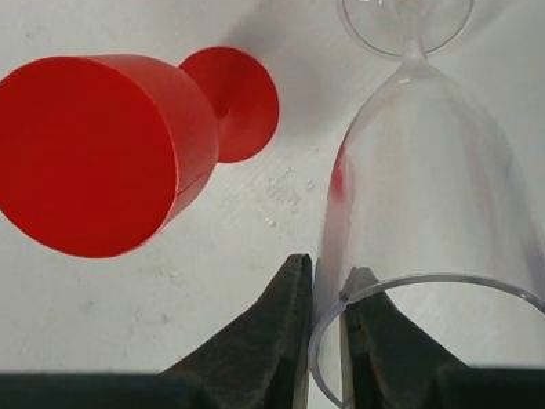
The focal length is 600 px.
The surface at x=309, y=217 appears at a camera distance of 398mm.
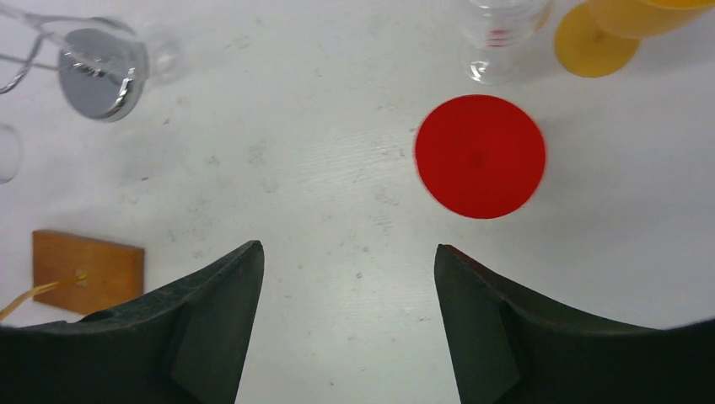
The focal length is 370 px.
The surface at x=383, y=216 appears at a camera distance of 434mm.
